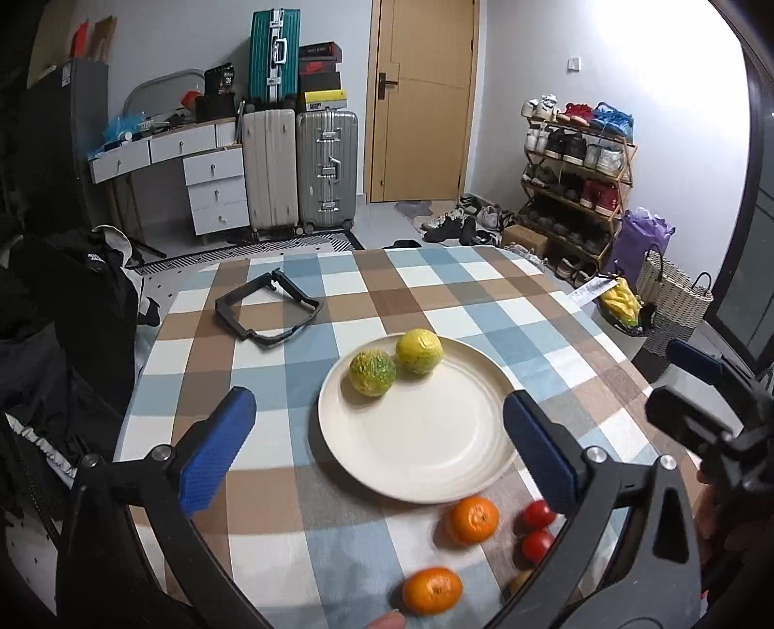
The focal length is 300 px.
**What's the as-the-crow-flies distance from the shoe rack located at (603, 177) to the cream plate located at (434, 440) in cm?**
183.4

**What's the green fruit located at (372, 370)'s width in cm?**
5.3

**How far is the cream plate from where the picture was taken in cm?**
29.6

